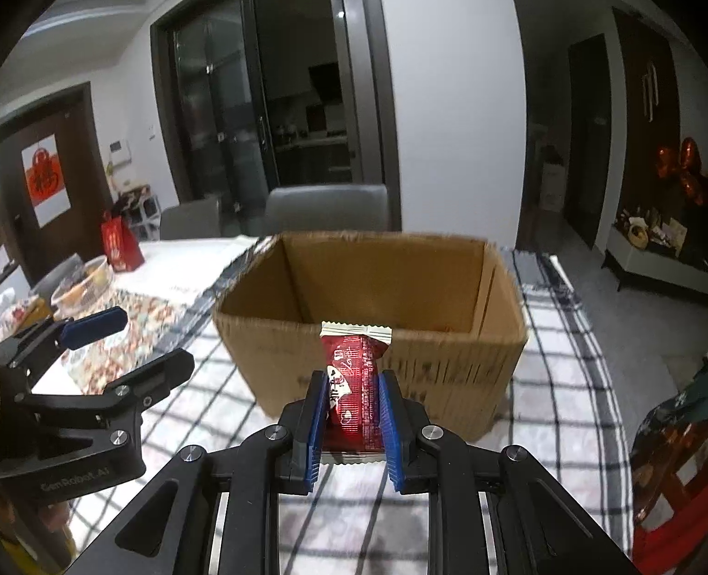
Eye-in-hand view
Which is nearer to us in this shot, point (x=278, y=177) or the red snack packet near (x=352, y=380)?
The red snack packet near (x=352, y=380)
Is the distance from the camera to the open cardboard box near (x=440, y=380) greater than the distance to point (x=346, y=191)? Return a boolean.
False
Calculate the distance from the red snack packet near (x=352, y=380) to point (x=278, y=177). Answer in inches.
66.7 in
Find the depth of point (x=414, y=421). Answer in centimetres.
8.7 cm
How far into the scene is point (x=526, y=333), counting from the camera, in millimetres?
157 mm
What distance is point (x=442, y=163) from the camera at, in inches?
46.6 in
